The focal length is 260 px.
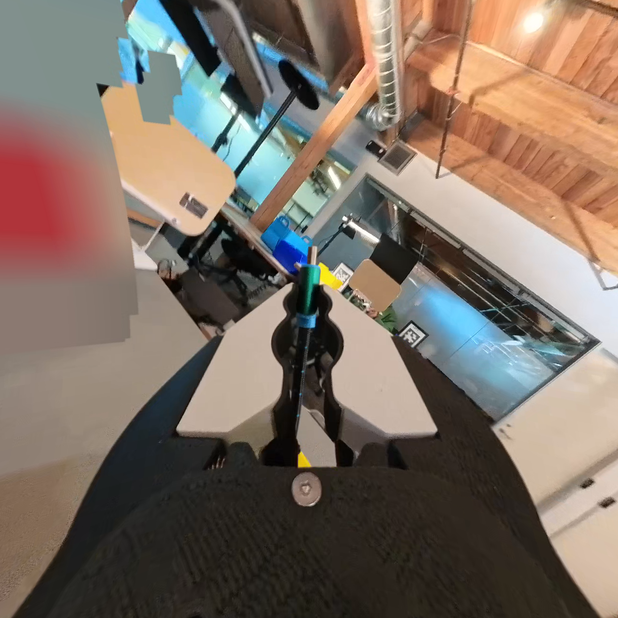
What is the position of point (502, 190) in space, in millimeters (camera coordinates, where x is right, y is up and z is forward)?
(2517, 1540, 3365)

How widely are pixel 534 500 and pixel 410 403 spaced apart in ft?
15.730

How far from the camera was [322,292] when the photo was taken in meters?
0.124

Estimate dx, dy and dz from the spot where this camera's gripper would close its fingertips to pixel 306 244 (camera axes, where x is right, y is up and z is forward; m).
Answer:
(-0.021, 0.628, 2.437)

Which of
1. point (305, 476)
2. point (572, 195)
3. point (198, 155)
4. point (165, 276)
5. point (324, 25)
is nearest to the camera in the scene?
point (305, 476)

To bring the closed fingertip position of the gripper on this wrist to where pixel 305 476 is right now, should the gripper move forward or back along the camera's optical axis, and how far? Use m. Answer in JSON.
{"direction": "back", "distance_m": 0.101}

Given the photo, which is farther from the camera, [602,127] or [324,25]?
[324,25]

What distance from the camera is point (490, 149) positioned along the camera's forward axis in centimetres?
334.8

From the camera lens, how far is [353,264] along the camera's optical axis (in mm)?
4158

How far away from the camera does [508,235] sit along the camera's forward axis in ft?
11.115

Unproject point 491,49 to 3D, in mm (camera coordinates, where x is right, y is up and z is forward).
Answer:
(1684, 2392, 2386)

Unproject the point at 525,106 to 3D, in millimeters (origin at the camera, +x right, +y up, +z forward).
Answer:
(1910, 1785, 2287)

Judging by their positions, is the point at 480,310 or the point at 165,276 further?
the point at 480,310

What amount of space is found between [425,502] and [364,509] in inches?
0.45

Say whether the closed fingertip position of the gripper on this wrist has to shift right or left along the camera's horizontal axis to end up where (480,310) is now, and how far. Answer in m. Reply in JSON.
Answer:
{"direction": "right", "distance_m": 2.336}

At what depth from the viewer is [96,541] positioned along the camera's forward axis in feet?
0.154

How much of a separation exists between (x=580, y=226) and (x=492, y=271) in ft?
3.170

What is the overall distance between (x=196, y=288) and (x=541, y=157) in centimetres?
397.7

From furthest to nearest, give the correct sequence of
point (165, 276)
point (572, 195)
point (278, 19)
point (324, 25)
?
1. point (278, 19)
2. point (572, 195)
3. point (324, 25)
4. point (165, 276)

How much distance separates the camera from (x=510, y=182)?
10.929 feet

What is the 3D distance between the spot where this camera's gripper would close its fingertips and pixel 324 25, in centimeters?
343.1

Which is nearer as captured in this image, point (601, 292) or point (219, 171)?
point (219, 171)

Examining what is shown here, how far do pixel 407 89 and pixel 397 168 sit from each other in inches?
37.21

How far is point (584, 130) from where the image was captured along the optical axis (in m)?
2.134

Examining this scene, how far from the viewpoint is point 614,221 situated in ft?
9.470

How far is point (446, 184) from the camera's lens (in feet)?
12.058

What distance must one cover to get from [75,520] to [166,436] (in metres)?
0.019
